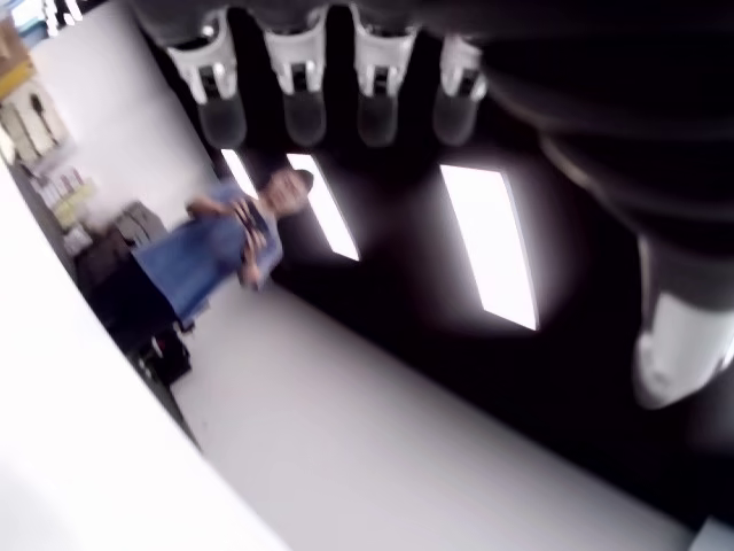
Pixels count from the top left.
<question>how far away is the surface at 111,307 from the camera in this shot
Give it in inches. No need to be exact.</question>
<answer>Approx. 73 in</answer>
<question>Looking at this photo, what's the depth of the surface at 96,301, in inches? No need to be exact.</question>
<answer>Approx. 73 in</answer>
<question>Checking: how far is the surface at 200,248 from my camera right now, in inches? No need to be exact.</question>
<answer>Approx. 74 in</answer>
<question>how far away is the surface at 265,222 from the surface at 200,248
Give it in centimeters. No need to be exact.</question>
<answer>Approx. 29 cm</answer>
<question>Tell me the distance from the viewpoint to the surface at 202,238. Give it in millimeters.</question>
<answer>Approx. 1882 mm</answer>
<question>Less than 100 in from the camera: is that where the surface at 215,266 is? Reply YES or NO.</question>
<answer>YES</answer>
